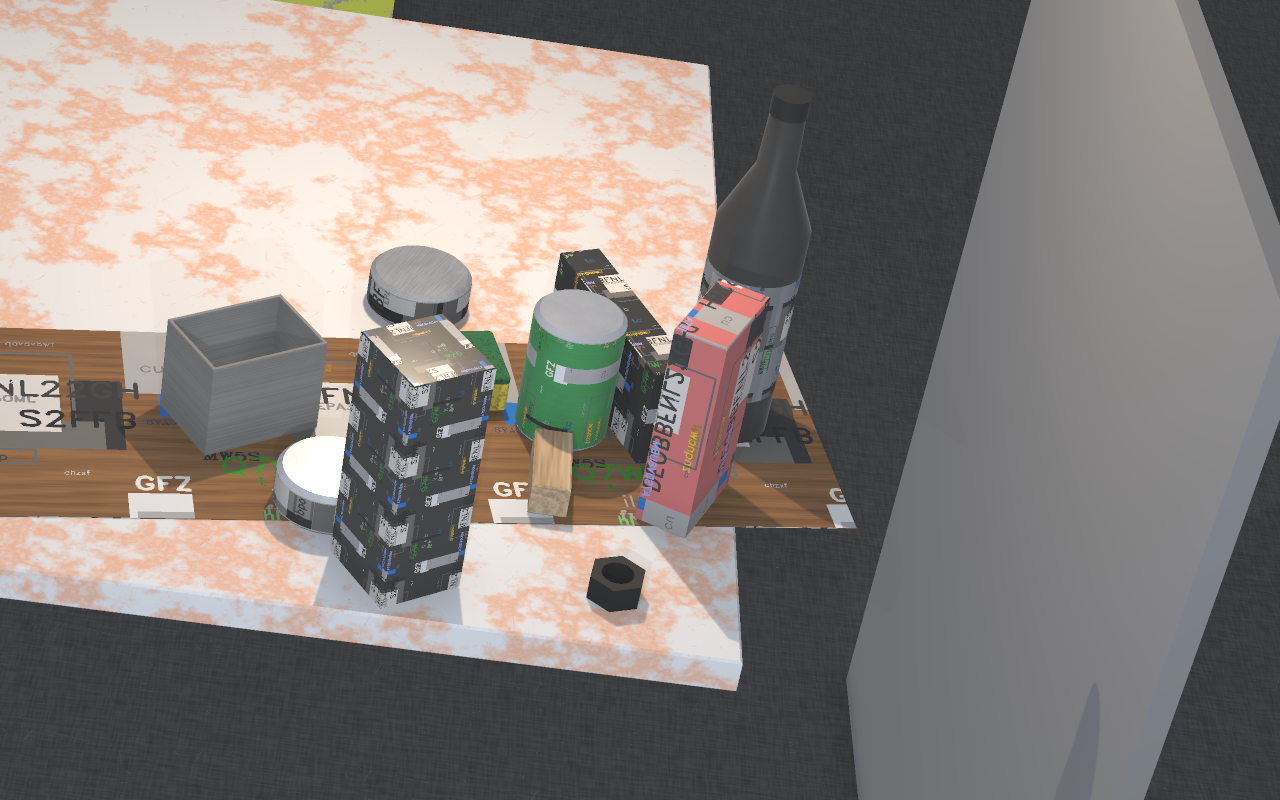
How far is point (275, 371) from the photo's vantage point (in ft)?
7.273

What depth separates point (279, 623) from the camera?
2105mm

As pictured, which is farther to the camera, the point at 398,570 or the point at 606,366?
the point at 606,366

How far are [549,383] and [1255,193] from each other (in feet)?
1.830

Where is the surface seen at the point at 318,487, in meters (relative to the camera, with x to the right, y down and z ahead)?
(-0.237, 0.065, 2.155)

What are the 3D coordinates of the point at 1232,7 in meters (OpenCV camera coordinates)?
(1.025, -0.679, 5.059)

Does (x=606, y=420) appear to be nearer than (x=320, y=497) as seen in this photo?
No

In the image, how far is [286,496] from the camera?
216.1cm

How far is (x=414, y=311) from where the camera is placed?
94.43 inches

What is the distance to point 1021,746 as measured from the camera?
2.503m

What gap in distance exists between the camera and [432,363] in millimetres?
2026

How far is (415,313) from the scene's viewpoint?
2399 mm

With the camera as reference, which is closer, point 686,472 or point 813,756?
point 686,472

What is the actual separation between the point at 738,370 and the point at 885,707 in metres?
0.991

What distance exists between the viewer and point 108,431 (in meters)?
2.227

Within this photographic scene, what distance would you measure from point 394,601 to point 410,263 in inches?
16.22

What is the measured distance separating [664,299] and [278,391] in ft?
1.384
